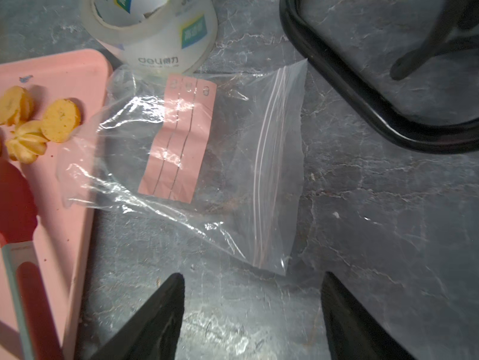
planar fingertip move to the pink tray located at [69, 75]: 20 centimeters left; 8 centimeters up
fingertip plane to the pink tray: 17 centimeters
